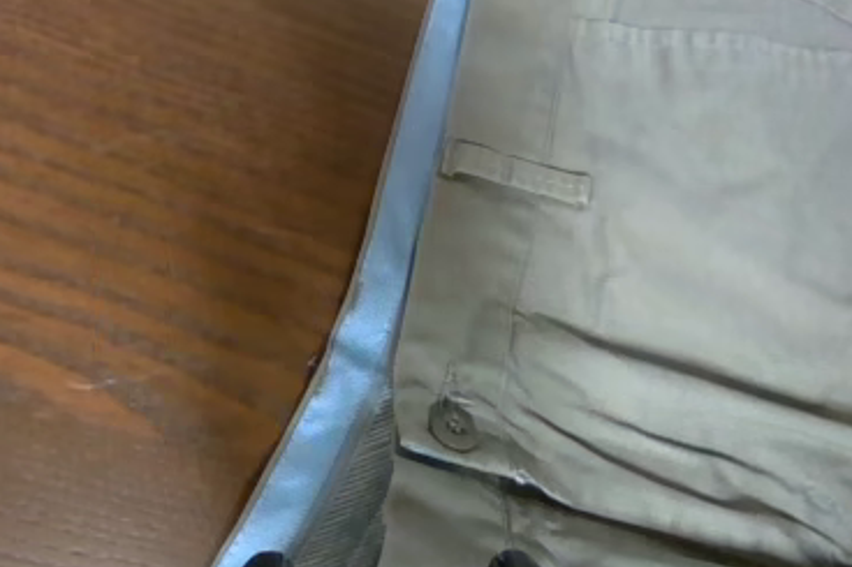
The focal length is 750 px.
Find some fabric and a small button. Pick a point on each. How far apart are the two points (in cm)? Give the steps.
Fabric: at (765, 325), depth ≈ 26.4 cm
Small button: at (450, 424), depth ≈ 23.0 cm
Offset across the image ≈ 11.8 cm
Depth offset = 26.4 − 23.0 = 3.4 cm
Distance = √(offset across the image² + depth offset²) = √(11.8² + 3.4²) = 12.3 cm
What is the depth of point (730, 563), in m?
0.248
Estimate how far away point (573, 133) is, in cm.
25.8
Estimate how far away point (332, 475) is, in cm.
21.9
